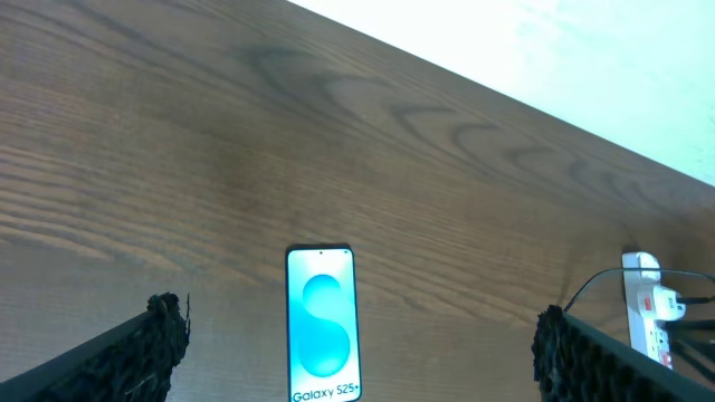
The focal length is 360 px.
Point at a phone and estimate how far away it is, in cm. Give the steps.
Location: (321, 297)
Opposite edges: (288, 324), (357, 322)
Apparent span = sqrt((357 - 288)**2 + (324 - 322)**2) = 69 px
True span ~ 7.3 cm
Distance from the camera = focal length * true span / apparent span = 360 * 7.3 / 69 = 38.1 cm
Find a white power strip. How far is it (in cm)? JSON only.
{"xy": [649, 336], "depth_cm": 54.2}
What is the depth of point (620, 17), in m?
0.420
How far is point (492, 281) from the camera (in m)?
0.481
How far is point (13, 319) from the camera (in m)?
0.288
